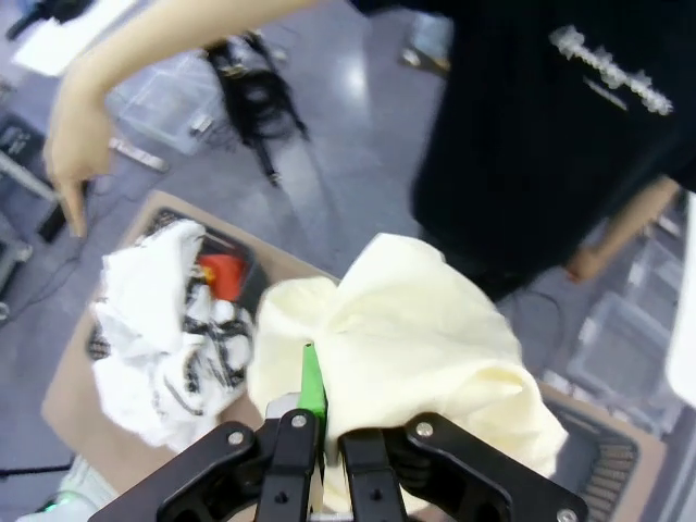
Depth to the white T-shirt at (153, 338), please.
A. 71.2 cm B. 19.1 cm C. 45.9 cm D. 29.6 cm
C. 45.9 cm
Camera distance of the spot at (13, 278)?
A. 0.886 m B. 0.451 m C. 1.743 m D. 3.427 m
C. 1.743 m
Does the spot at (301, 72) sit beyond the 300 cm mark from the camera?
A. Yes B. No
B. No
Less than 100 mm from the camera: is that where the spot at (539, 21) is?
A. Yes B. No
B. No
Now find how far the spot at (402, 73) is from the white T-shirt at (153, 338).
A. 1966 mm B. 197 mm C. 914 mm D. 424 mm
A. 1966 mm
